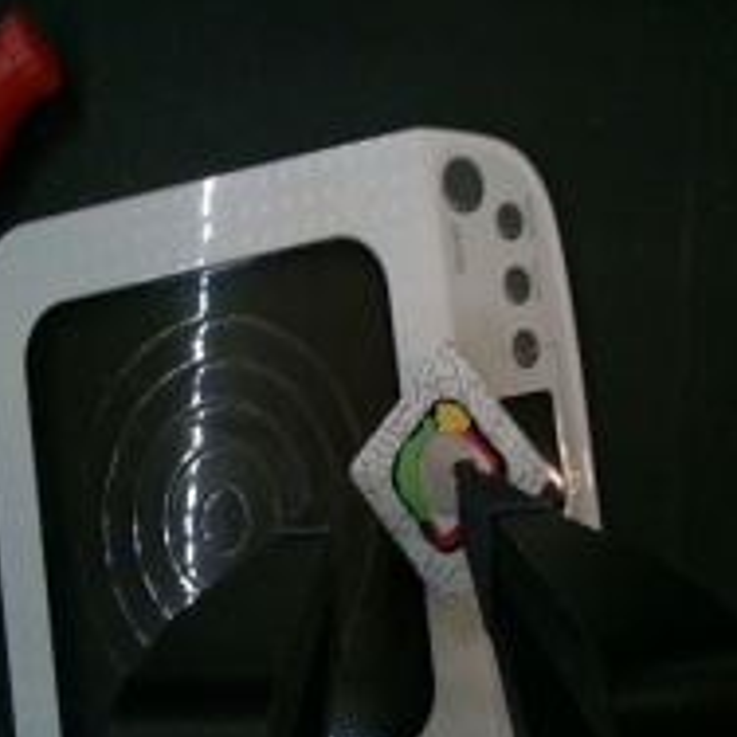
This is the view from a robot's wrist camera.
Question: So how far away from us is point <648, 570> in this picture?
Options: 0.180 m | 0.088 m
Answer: 0.088 m

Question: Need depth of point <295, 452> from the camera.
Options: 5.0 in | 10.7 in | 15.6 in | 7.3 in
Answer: 7.3 in

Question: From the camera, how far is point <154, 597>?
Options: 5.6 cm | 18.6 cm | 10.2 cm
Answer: 18.6 cm

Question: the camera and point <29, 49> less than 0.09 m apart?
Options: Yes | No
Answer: No

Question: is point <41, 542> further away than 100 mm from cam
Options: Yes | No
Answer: Yes

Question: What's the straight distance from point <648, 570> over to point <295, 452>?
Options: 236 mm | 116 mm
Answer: 116 mm

